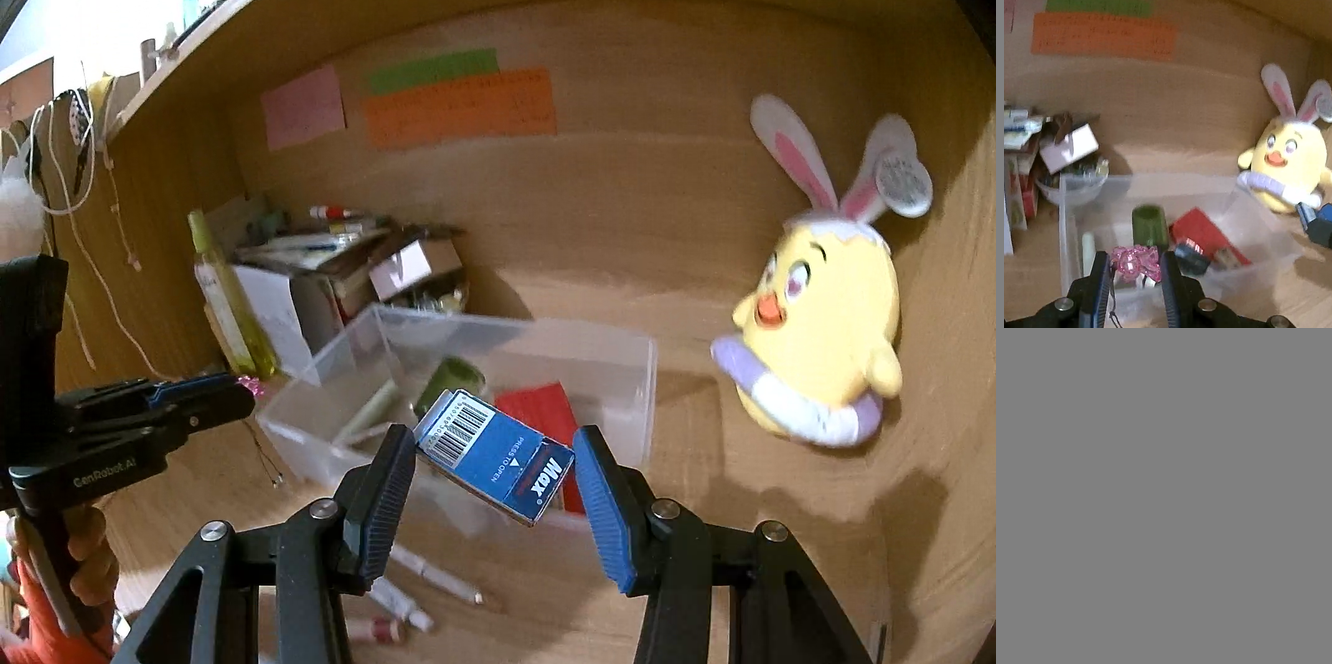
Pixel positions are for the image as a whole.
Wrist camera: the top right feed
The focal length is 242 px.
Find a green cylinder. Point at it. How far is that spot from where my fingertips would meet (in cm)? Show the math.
Where the fingertips would meet: pixel (1135, 261), depth ≈ 13.1 cm
Green cylinder: pixel (1149, 224), depth ≈ 27.6 cm
Ahead = object depth - fingertip depth = 27.6 - 13.1 = 14.5 cm
Right of the fingertips ≈ 1.5 cm
Down from the fingertips ≈ -0.5 cm
Distance = √(ahead² + right² + down²) = √(14.5² + 1.5² + (-0.5)²) = 14.6 cm
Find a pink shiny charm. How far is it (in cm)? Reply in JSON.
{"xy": [1136, 265], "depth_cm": 13.1}
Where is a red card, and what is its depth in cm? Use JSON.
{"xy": [1199, 228], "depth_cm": 31.3}
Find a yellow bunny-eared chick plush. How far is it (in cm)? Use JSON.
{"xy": [1289, 164], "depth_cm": 34.5}
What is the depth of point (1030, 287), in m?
0.236
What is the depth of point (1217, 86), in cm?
36.7
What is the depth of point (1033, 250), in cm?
27.8
